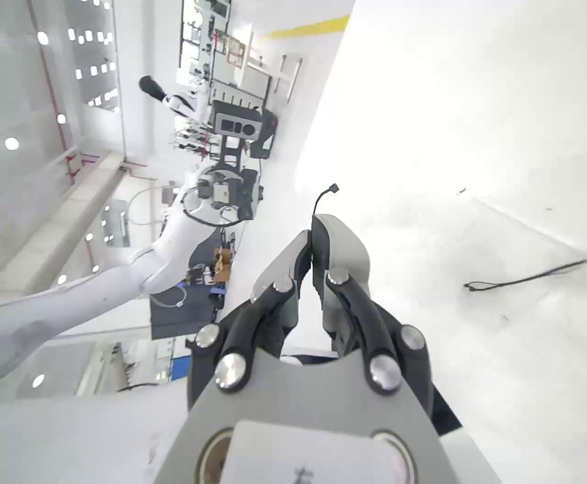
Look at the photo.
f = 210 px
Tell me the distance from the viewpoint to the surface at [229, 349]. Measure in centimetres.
6.1cm, roughly.
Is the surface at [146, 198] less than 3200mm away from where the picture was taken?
No
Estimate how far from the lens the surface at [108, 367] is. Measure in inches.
Roughly 191.1in.
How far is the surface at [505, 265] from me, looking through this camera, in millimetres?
I'd say 210mm.
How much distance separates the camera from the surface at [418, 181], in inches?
11.8in, roughly.
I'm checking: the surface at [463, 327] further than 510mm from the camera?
No
